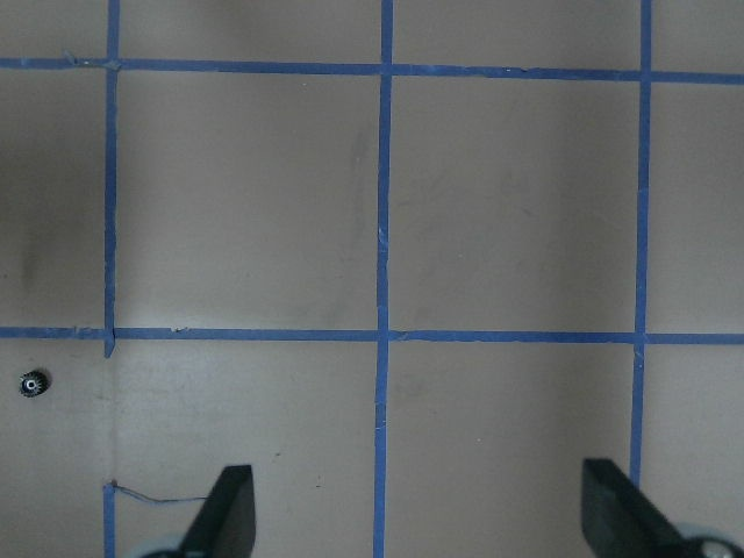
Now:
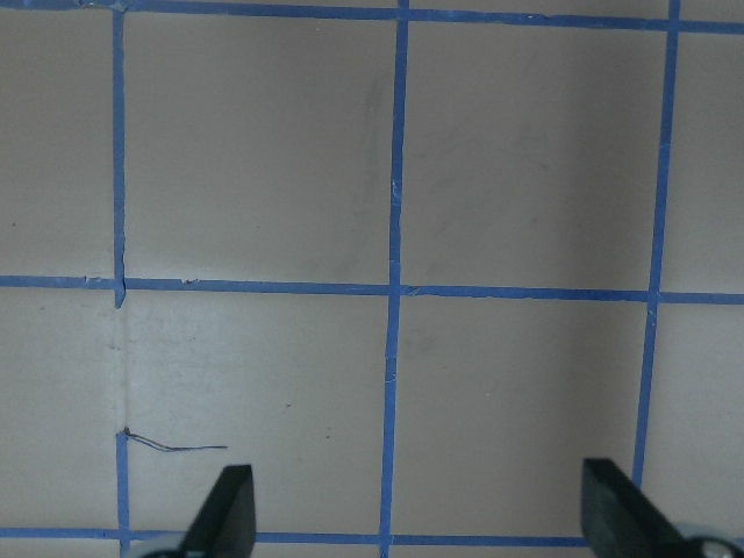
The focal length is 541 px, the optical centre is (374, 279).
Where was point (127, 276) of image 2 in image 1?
[117, 325]
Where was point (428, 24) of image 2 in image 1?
[410, 79]
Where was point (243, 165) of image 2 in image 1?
[232, 215]
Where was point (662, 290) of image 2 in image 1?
[647, 331]
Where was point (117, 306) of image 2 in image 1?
[107, 356]
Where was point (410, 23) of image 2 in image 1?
[394, 78]
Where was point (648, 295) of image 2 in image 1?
[634, 337]
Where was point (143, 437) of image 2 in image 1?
[131, 490]
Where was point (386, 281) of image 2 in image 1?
[375, 327]
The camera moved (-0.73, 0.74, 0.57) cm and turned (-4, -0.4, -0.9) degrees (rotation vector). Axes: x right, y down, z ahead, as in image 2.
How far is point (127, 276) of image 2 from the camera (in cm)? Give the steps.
In image 1: (117, 325)
Lens distortion: small
Corrected for the turn = (117, 325) rotated by (4, 0.4, 0.9) degrees = (122, 283)
Disparity in y = 283 − 276 = 7 px, too small to triangulate
Depth ≈ 48.4 cm
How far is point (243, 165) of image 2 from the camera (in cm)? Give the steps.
In image 1: (232, 215)
Lens distortion: small
Corrected for the turn = (232, 215) rotated by (4, 0.4, 0.9) degrees = (236, 174)
Disparity in y = 174 − 165 = 9 px, too small to triangulate
Depth ≈ 47.6 cm
